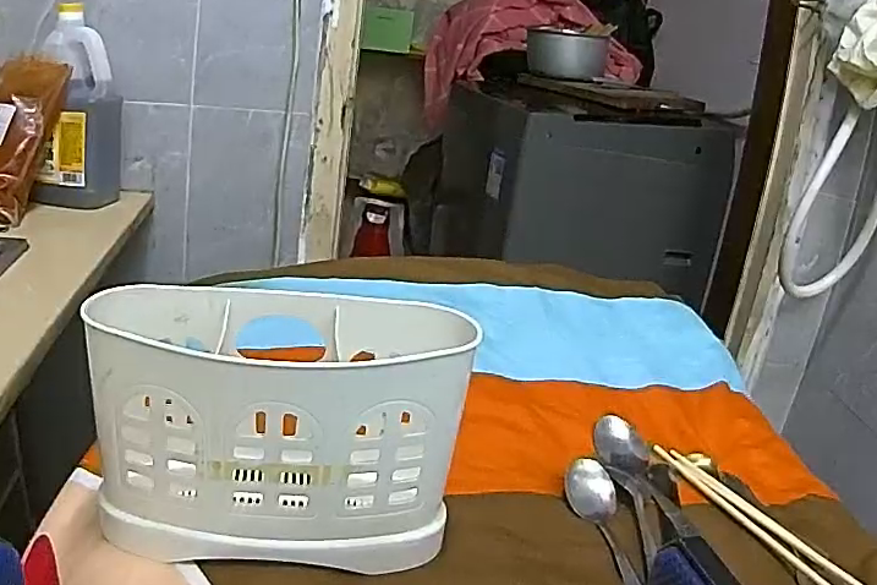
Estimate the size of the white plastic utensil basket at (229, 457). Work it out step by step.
Actual span ≈ 17.5 cm
Edges: (95, 417), (454, 440)
Apparent span = √((454 − 95)² + (440 − 417)²) = 360 px
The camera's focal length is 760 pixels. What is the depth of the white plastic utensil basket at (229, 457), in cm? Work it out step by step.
Depth = focal length × actual span / apparent span = 760 × 17.5 / 360 = 36.9 cm
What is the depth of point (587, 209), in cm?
138.2
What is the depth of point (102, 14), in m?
0.874
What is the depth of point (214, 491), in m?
0.352
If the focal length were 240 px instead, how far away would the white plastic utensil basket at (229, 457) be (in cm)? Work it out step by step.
Depth = focal length × actual span / apparent span = 240 × 17.5 / 360 = 11.7 cm
